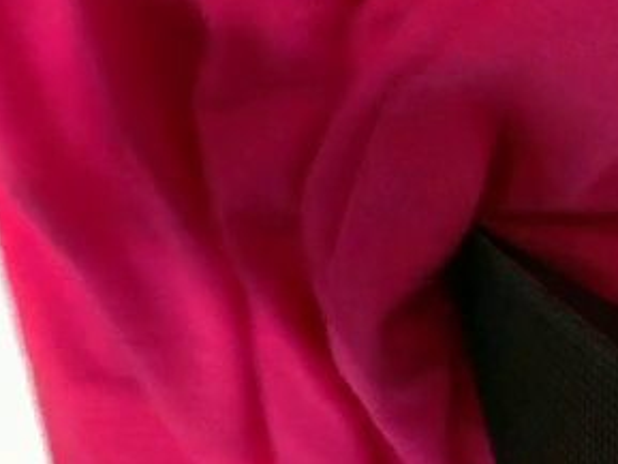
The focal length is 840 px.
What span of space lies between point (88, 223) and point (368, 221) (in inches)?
2.00

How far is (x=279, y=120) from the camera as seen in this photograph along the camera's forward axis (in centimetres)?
13.6

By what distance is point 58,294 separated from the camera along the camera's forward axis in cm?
16.5

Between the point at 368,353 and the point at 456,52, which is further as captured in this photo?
the point at 368,353

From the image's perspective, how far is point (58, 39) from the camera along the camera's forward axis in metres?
0.14

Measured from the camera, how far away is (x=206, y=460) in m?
0.16

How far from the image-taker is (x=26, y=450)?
22.7 centimetres

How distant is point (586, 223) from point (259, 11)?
0.197 ft

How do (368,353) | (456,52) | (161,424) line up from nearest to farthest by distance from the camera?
(456,52), (368,353), (161,424)

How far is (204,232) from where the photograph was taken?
0.15 metres

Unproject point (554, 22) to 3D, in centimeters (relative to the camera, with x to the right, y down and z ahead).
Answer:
(3.4, -2.9, 11.8)

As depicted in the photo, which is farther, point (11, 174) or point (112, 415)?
point (112, 415)

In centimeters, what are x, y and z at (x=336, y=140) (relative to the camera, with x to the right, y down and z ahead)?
(0.4, -1.5, 13.2)

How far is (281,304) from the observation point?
147 millimetres

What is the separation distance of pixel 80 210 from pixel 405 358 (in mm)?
62

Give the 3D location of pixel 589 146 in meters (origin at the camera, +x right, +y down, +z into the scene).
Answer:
(0.041, -0.013, 0.125)

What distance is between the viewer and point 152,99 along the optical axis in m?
0.14

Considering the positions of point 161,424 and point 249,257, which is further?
point 161,424

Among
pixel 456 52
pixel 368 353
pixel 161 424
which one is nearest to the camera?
pixel 456 52

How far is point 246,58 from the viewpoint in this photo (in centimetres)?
13.2

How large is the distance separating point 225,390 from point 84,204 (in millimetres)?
43

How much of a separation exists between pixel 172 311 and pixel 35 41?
54 millimetres

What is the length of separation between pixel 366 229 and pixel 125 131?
0.04m
